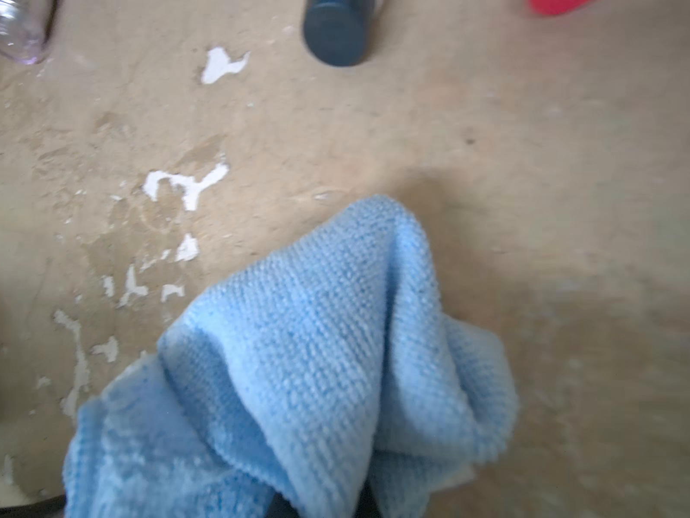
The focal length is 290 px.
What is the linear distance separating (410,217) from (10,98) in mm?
371

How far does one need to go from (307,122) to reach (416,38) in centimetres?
5.5

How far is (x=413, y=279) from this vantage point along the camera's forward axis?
86 mm

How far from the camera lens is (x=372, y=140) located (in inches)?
4.90

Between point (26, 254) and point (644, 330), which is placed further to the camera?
point (26, 254)

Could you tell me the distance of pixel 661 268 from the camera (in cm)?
9.3

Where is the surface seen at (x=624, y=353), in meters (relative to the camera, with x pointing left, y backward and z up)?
(-0.081, -0.093, -0.026)

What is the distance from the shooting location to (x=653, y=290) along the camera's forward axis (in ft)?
0.305

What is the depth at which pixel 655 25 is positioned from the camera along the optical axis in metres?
0.101

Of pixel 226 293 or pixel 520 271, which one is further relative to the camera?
pixel 520 271

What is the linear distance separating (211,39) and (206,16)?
1.7 cm

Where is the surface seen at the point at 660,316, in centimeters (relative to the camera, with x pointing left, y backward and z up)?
(-9.0, -9.2, -1.5)

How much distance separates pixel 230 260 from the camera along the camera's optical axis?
13.8 cm

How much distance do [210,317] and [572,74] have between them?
0.140 metres

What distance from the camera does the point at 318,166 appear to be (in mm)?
131

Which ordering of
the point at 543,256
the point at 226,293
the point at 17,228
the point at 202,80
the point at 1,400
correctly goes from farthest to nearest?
the point at 17,228
the point at 1,400
the point at 202,80
the point at 543,256
the point at 226,293

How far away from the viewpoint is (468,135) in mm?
113

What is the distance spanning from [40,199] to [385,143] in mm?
256

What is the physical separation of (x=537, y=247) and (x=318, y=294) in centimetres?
7.6

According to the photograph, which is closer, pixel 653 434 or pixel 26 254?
pixel 653 434

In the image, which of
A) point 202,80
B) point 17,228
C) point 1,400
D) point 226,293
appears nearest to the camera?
point 226,293

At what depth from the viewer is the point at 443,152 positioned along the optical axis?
115 millimetres

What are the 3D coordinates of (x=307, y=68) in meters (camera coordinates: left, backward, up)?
(0.019, -0.139, 0.086)
